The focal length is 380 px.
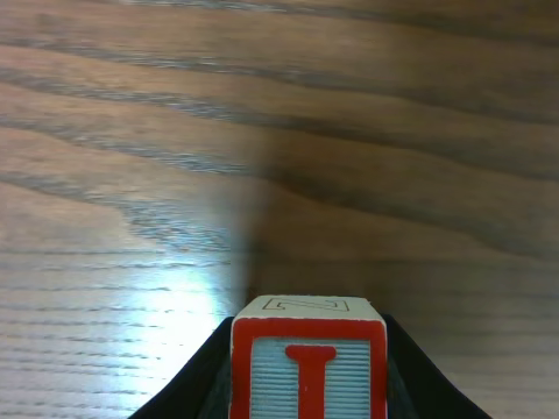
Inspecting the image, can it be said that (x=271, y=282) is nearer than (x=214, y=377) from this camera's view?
No

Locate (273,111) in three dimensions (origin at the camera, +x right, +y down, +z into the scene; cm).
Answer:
(-0.1, -2.5, 9.6)

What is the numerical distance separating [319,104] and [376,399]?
68mm

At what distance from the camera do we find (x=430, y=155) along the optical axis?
94 millimetres

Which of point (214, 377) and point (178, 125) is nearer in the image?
point (214, 377)

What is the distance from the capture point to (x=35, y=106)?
0.330 ft

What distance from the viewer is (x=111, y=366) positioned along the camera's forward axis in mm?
110

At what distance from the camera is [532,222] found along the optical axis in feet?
0.308

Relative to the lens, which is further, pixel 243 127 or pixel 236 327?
pixel 243 127

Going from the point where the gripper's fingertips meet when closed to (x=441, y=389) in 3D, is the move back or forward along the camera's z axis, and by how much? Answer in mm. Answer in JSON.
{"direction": "back", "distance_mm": 33}

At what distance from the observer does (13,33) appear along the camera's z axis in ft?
0.322

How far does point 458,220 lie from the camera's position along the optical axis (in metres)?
0.096

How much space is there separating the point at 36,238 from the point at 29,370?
0.129ft

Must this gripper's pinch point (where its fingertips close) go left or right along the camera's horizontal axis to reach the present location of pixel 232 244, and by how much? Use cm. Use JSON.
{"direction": "left", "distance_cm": 1.8}

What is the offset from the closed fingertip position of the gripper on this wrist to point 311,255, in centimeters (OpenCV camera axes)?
(0.3, -2.2, 0.5)

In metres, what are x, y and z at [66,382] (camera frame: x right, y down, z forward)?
(-0.061, 0.050, 0.111)

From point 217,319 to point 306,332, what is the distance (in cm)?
4.1

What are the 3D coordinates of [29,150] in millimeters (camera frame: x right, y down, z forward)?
(-65, -15, 102)

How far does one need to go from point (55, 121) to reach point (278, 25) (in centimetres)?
6.3

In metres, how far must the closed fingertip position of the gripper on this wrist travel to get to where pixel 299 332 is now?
0.027

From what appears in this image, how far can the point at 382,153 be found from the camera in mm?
95

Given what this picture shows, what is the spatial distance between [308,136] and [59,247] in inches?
2.89

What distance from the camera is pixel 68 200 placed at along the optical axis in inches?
4.07

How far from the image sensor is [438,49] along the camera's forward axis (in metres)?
0.090
